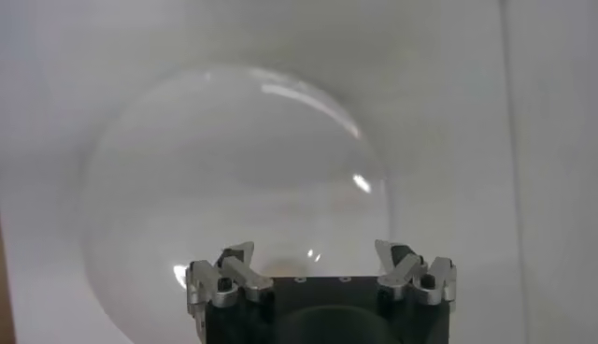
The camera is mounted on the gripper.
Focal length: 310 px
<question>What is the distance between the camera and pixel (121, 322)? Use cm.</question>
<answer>Around 29.9 cm.</answer>
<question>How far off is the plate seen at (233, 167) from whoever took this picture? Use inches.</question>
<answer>Around 12.7 in.</answer>
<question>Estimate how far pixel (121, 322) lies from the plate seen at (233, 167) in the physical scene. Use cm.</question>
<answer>Around 18.4 cm.</answer>
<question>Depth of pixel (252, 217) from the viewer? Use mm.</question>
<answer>Around 326 mm.</answer>
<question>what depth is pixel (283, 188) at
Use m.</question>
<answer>Around 0.331 m.</answer>
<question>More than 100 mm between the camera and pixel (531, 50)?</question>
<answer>Yes.</answer>
